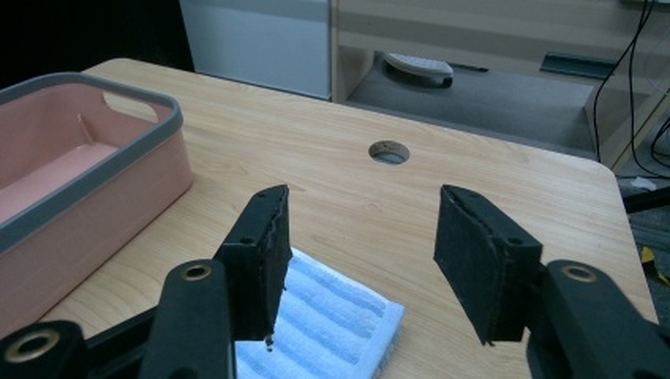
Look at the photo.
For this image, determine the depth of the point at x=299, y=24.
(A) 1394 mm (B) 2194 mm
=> (A)
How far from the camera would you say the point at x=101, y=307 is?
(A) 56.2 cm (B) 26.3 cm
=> (B)
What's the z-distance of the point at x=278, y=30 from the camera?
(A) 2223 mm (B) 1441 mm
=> (B)
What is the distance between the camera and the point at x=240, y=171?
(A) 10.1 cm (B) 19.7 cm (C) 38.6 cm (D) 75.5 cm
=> (C)
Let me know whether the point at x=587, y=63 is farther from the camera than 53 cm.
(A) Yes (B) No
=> (A)
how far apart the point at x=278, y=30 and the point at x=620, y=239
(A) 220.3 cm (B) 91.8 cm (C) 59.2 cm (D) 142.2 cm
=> (D)
